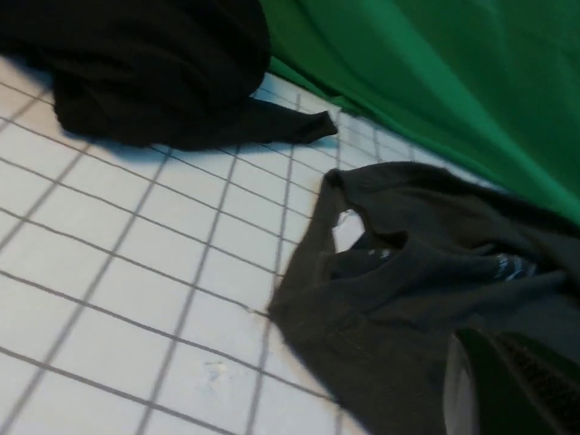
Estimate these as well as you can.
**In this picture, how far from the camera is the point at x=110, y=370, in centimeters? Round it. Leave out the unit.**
24

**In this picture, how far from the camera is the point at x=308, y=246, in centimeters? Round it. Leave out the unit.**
37

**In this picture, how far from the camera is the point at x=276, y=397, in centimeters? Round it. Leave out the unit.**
27

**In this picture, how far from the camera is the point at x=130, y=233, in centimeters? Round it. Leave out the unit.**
31

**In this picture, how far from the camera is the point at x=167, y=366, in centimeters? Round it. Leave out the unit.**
25

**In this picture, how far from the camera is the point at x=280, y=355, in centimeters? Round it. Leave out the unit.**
29

